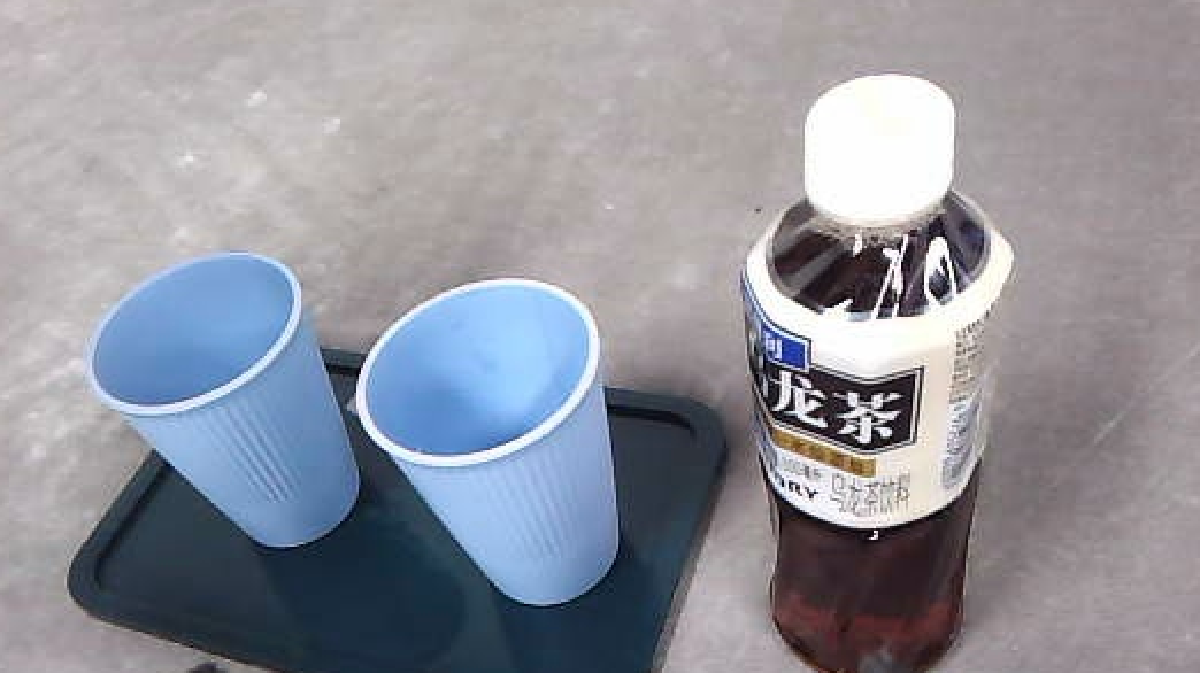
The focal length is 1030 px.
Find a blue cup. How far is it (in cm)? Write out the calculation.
Pixel: (205, 357)
Opposite edges: (173, 266), (262, 542)
Size in the image = sqrt((262 - 173)**2 + (542 - 266)**2) = 290 px
Real size ~ 11.7 cm
Depth = focal length * real size / size in the image = 1030 * 11.7 / 290 = 41.6 cm
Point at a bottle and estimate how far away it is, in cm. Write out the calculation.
Pixel: (874, 285)
Opposite edges: (749, 360), (988, 393)
Size in the image = sqrt((988 - 749)**2 + (393 - 360)**2) = 241 px
Real size ~ 5.7 cm
Depth = focal length * real size / size in the image = 1030 * 5.7 / 241 = 24.4 cm
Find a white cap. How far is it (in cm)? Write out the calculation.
Pixel: (879, 132)
Opposite edges: (805, 149), (952, 149)
Size in the image = 952 - 805 = 147 px
Real size ~ 3.0 cm
Depth = focal length * real size / size in the image = 1030 * 3.0 / 147 = 21.0 cm
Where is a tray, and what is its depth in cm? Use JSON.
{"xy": [378, 609], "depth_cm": 41.3}
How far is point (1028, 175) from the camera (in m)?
0.49
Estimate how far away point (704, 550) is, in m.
0.40
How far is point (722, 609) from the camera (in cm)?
38.4
